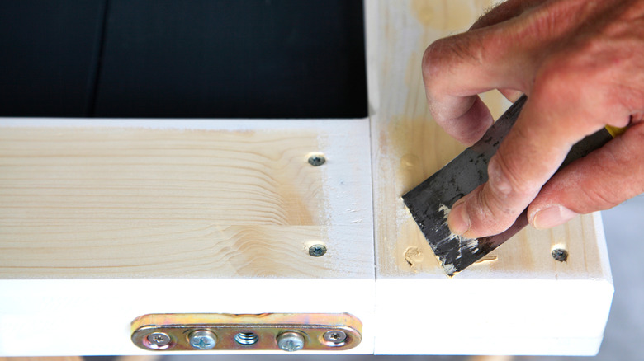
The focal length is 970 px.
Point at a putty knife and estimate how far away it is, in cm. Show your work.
Position in the image: (464, 183)
Endpoints: (424, 234), (611, 127)
Size in the image = sqrt((611 - 424)^2 + (234 - 127)^2) = 215 px
Actual size ≈ 8.4 cm
Depth = focal length * actual size / size in the image = 970 * 8.4 / 215 = 37.9 cm
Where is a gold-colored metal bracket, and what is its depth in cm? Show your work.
Position in the image: (247, 331)
Endpoints: (133, 331), (361, 331)
Size in the image = 361 - 133 = 228 px
Actual size ≈ 8.9 cm
Depth = focal length * actual size / size in the image = 970 * 8.9 / 228 = 37.9 cm
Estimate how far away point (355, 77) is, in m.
0.493
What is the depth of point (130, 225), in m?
0.379
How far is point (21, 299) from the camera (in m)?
0.368
